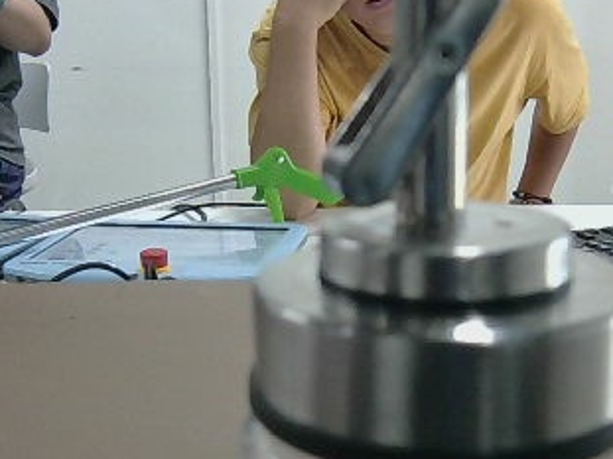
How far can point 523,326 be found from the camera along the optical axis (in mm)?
101

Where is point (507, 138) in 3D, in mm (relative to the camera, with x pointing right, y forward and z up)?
(329, 1501, 148)

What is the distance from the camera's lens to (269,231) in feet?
3.600

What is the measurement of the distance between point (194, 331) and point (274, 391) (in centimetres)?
46.3

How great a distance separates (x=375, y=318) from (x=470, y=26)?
0.037m

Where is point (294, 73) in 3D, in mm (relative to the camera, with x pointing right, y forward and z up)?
(-16, 1285, 215)

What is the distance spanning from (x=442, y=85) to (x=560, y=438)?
4.4 cm

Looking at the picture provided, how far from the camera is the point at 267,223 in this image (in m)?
1.121

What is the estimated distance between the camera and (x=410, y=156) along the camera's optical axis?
11.2 centimetres

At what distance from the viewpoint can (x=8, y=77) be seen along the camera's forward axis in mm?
1717

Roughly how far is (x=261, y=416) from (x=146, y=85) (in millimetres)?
2479

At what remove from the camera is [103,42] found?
249.4 centimetres

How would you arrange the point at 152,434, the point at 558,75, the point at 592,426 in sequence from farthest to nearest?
the point at 558,75 > the point at 152,434 > the point at 592,426

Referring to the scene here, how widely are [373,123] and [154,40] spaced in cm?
247.3

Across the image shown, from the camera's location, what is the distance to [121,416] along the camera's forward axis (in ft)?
1.484

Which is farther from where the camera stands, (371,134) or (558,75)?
(558,75)

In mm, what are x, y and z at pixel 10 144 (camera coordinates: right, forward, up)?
(-548, 1723, 156)

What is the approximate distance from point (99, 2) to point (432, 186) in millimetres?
2494

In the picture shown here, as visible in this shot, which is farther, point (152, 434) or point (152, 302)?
point (152, 302)

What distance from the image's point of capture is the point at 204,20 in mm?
2494

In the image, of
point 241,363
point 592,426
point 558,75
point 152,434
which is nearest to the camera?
point 592,426

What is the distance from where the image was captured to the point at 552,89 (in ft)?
4.719
